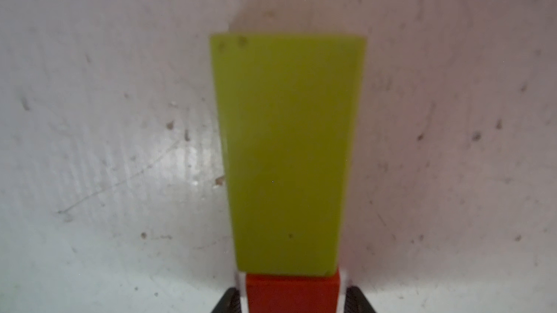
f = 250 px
(1) How far away is the red block seen at 291,303 from the hand's fingertips?
Solution: around 1.3 cm
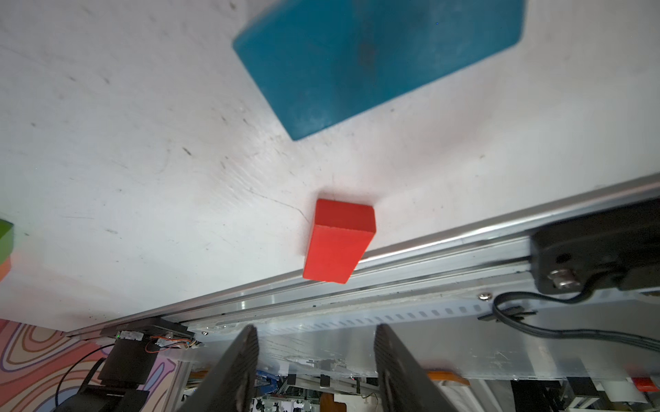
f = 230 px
(2) How far away is the red block seen at 344,222 from the hand's fingertips?
Solution: around 4.7 cm
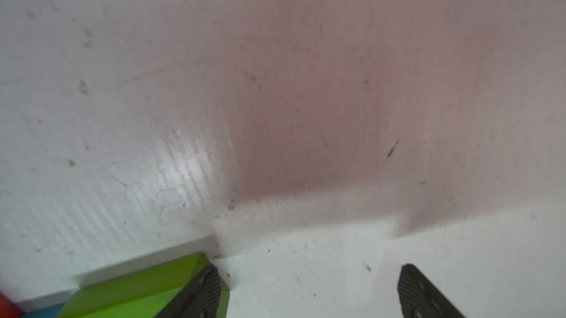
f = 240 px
(3) How far away is the green block seen at 109,311 from the hand's fingertips?
Solution: around 8.4 cm
